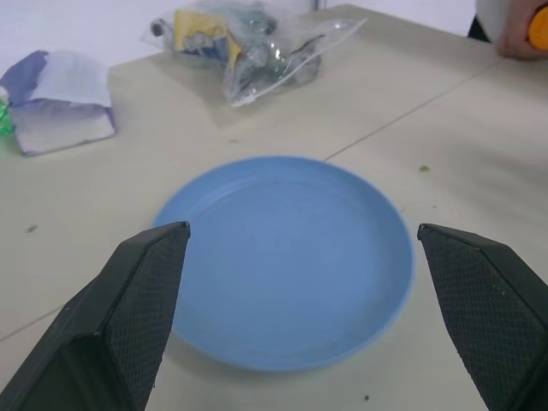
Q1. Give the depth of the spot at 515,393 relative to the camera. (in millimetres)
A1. 63 millimetres.

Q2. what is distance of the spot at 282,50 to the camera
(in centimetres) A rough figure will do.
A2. 42 centimetres.

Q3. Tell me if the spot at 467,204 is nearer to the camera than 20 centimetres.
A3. No.

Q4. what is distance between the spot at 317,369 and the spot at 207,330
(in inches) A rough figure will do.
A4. 3 inches.

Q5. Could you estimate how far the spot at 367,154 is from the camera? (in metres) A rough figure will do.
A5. 0.35 metres.

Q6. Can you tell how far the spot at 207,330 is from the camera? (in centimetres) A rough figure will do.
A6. 21 centimetres.

